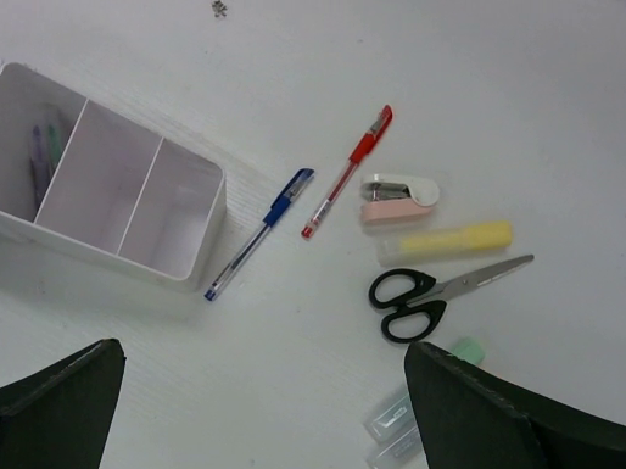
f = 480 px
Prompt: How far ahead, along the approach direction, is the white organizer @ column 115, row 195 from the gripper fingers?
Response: Something like 238 mm.

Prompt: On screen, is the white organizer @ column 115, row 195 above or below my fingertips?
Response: The white organizer @ column 115, row 195 appears above the fingertips in the picture.

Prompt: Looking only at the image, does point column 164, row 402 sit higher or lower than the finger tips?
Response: Point column 164, row 402 is lower in the image.

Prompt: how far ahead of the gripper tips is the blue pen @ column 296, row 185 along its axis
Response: Around 266 mm forward.

